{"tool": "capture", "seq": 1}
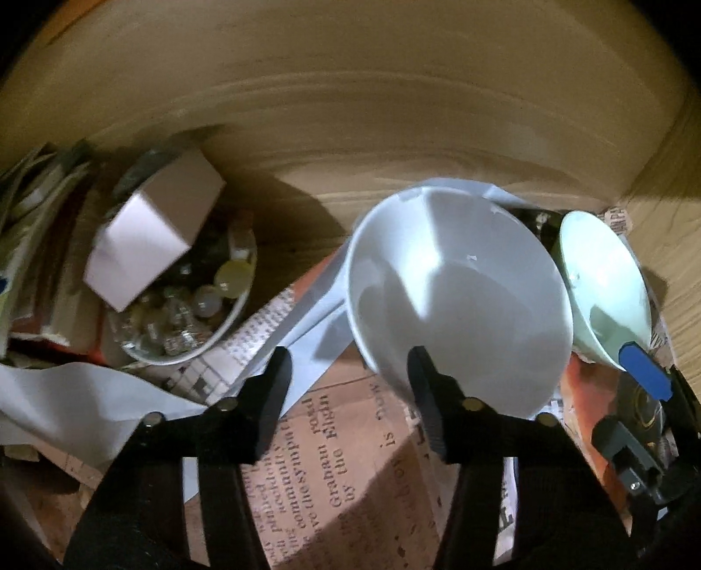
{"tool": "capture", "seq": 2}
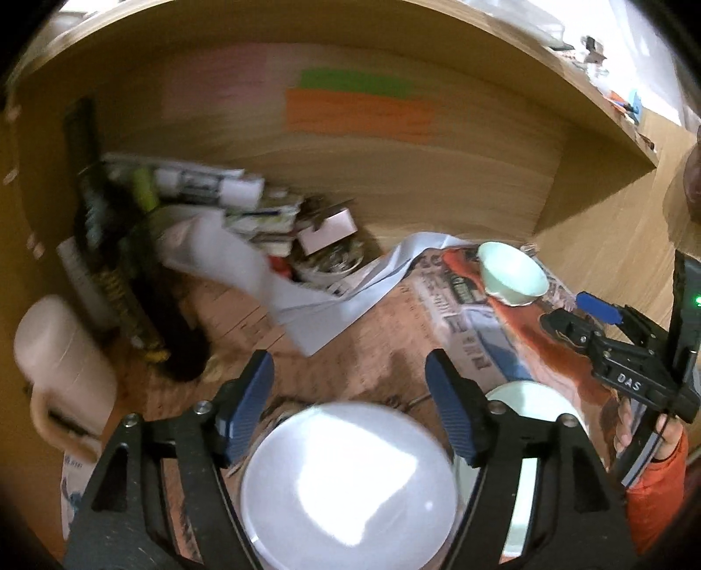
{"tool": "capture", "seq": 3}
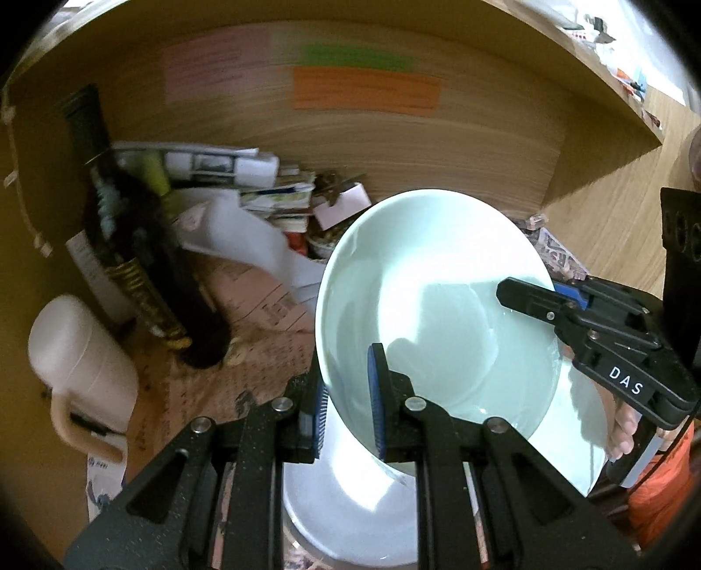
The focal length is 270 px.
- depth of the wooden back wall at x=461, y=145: 36.7 cm
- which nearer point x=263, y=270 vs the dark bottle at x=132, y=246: the dark bottle at x=132, y=246
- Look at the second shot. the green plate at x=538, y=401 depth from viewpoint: 22.9 cm
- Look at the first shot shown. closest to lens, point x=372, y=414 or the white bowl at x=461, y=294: point x=372, y=414
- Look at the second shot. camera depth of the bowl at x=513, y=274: 44.4 cm
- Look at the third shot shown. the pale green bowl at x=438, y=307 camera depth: 15.1 cm
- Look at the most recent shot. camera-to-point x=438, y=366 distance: 14.1 cm
